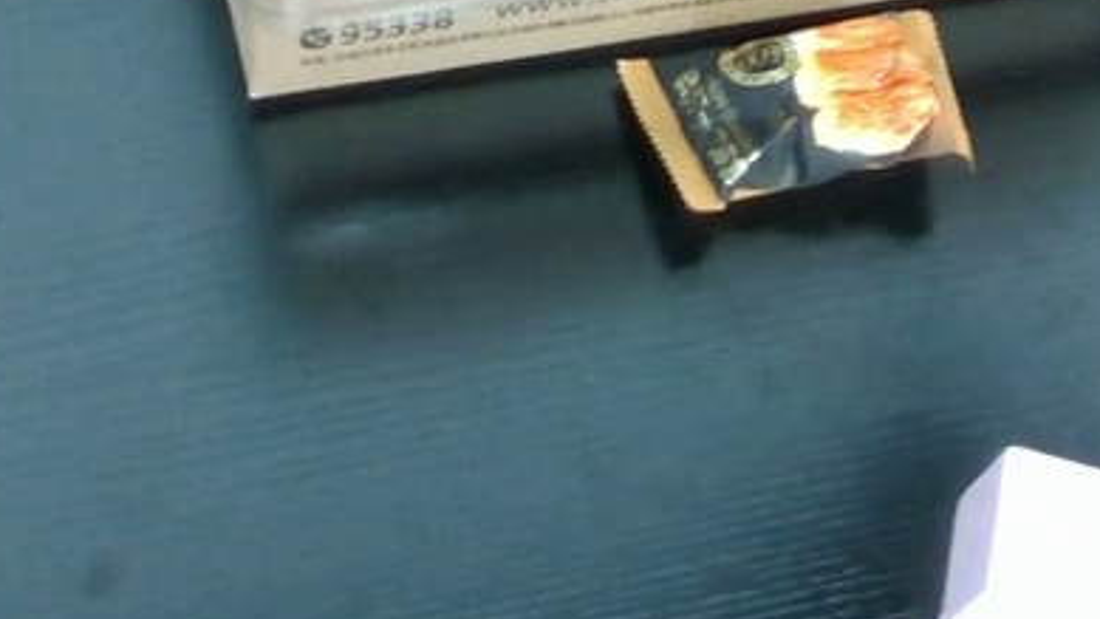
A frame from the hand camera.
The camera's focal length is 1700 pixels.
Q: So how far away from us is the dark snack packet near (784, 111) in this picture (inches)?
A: Maybe 17.7 in.
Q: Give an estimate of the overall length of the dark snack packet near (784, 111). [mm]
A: Around 84 mm long.
